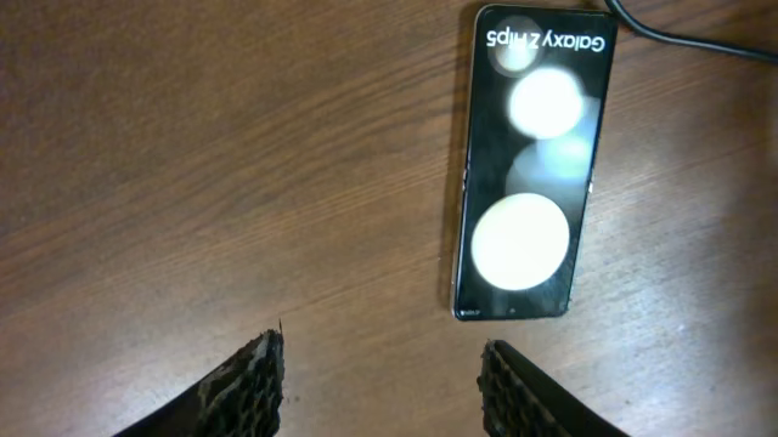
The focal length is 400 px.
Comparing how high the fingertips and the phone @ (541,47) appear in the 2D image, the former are lower.
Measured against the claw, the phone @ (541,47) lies right.
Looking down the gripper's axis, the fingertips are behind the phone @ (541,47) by 14 cm.
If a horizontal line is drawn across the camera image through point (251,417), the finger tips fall above it.
